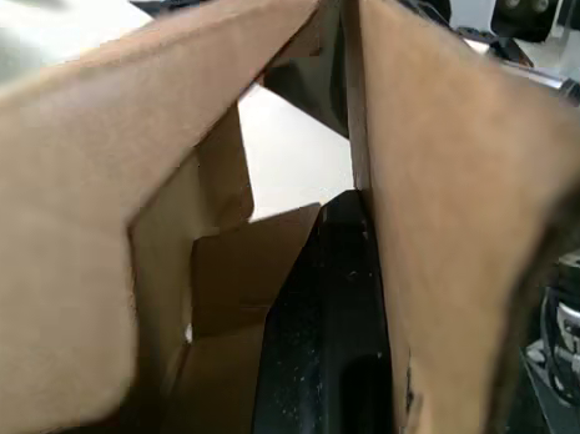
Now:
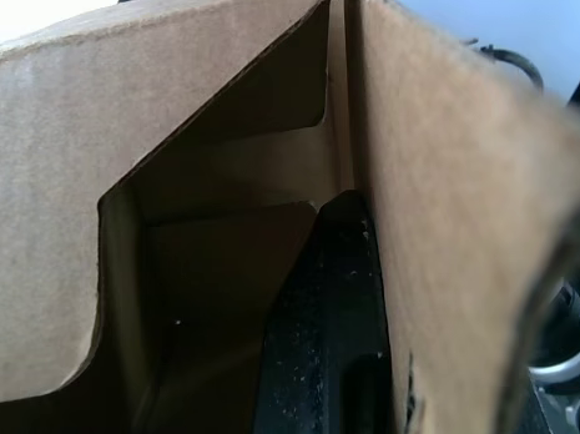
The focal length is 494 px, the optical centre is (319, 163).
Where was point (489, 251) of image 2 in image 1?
on the gripper
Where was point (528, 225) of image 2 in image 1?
on the gripper
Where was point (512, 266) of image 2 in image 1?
on the gripper
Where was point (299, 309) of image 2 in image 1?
on the gripper
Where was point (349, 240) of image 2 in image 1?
on the gripper
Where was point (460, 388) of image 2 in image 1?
on the gripper
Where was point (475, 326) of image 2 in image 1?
on the gripper
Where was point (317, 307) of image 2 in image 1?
on the gripper
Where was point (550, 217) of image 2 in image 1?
on the gripper
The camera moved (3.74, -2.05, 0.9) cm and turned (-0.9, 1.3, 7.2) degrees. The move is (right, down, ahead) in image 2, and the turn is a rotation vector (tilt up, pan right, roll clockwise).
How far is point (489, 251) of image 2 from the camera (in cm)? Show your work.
Same point in image 1: it moves with the camera, so can't triangulate
Estimated depth ≈ 4.4 cm
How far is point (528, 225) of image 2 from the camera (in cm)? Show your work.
Same point in image 1: it moves with the camera, so can't triangulate
Estimated depth ≈ 3.9 cm
